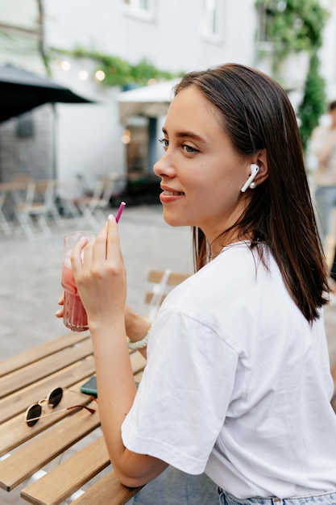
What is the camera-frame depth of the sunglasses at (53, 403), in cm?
151.7
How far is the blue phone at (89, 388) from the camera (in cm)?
162.3
